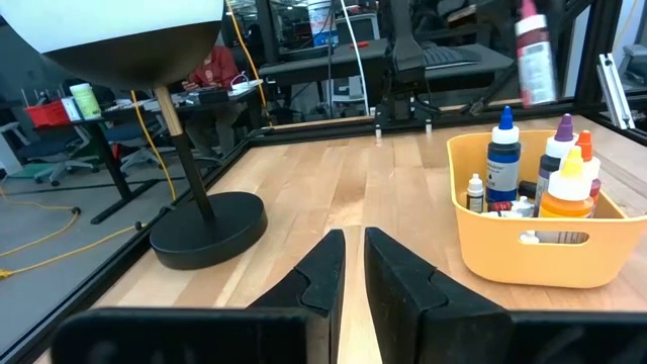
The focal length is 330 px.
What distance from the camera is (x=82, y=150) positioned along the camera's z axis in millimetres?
3105

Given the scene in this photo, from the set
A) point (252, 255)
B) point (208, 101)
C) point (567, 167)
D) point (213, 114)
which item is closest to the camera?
point (567, 167)

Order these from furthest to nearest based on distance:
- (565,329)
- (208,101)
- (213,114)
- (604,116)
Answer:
(213,114)
(208,101)
(604,116)
(565,329)

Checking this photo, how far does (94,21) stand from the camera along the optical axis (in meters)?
0.241

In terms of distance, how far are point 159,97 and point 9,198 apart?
379.1cm

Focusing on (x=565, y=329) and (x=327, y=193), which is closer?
(x=565, y=329)

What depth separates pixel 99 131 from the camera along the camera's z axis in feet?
7.188

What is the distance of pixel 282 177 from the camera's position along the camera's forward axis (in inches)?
23.65

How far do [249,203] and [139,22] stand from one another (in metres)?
0.262

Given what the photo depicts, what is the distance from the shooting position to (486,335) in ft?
0.130

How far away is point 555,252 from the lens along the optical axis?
26.0 cm

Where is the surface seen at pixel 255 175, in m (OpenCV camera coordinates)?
(-0.137, -0.019, 0.631)

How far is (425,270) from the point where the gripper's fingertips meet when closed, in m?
0.038

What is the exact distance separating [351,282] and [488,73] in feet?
2.981

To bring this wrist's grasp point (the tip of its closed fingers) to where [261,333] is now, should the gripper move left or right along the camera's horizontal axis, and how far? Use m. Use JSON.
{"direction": "left", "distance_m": 0.017}

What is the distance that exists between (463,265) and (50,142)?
3.648m

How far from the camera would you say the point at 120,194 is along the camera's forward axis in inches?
96.86

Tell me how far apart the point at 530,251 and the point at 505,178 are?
141 mm

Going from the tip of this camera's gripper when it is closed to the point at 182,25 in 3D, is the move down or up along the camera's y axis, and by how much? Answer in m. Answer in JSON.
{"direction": "up", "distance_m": 0.155}

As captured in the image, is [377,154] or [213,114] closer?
[377,154]

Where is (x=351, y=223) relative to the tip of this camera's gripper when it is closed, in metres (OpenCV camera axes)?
(0.022, 0.031, 0.318)

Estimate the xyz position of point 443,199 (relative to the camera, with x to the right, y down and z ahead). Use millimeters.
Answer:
(160, 20, 448)

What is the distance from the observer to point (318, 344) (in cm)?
3.8

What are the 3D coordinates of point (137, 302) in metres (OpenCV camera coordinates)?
(-0.201, 0.126, 0.346)

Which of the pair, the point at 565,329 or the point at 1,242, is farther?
the point at 1,242

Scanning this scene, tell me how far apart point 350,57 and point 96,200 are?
2.545 meters

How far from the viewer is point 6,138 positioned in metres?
2.995
